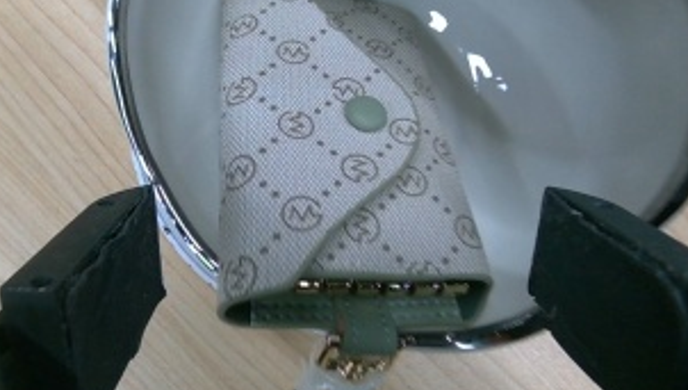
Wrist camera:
Q: Compute the depth of the white bowl seen at (550, 80) in camera coordinates.
A: 0.131 metres
Q: Depth to point (602, 233), please.
A: 0.079 metres
Q: What depth does the camera see point (493, 26) at?
A: 0.137 metres
Q: Range to point (174, 267)?
A: 0.188 metres
Q: How far away does point (659, 263) sit from the point where this was shot?
A: 0.071 metres
Q: how far away is point (670, 33) from the camera in this shot
A: 0.100 metres
Q: What's the distance between the white bowl seen at (550, 80) and point (174, 267)?
A: 0.144 metres
